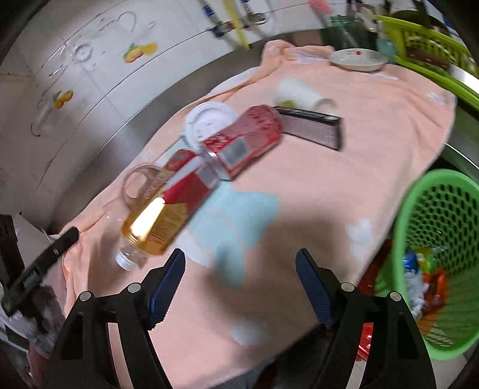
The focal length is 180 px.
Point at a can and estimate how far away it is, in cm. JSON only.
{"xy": [257, 131], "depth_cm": 21.7}
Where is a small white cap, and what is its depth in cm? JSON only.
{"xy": [120, 258], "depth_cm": 20.0}
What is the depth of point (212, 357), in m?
0.134
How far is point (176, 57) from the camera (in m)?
0.380
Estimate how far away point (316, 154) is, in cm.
21.9
